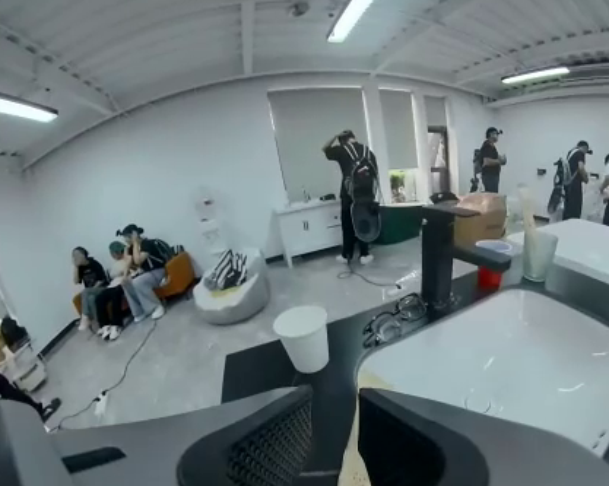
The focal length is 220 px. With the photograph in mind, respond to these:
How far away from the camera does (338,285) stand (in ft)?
7.432

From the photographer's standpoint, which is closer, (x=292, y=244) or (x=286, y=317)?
(x=286, y=317)

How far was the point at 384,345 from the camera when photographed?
1.057ft

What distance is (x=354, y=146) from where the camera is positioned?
7.466 feet

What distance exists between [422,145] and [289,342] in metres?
4.414

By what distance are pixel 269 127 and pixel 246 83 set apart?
733 mm

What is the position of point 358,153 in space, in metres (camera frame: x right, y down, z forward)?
(0.544, -0.950, 2.250)

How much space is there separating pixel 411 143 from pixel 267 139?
8.157ft

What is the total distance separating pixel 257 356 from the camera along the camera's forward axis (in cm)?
35.9

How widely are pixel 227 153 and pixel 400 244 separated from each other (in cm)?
278.2

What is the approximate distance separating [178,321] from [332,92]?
3779 millimetres

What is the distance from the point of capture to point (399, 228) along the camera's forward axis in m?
3.128

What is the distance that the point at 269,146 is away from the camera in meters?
3.140

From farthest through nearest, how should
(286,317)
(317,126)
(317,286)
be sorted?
(317,126), (317,286), (286,317)

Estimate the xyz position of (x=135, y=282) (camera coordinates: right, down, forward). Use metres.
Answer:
(-2.004, 0.388, 2.296)

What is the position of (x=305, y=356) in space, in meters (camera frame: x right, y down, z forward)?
(-0.001, 0.161, 0.288)

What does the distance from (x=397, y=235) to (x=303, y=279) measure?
5.321ft

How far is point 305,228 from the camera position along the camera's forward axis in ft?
9.934

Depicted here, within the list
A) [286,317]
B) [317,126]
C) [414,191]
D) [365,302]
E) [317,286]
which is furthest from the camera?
[414,191]

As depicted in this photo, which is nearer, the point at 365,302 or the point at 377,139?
the point at 365,302

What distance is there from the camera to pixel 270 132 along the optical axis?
10.182 ft

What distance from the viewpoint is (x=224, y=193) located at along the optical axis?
3133mm

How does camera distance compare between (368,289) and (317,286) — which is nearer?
(368,289)
